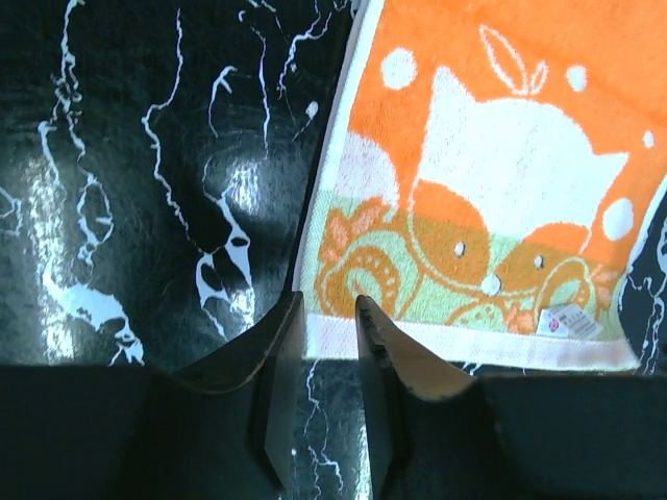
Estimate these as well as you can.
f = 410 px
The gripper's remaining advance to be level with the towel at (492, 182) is 0.088 metres.
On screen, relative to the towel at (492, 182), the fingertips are lower.
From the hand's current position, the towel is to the right.
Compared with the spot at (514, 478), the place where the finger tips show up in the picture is higher.
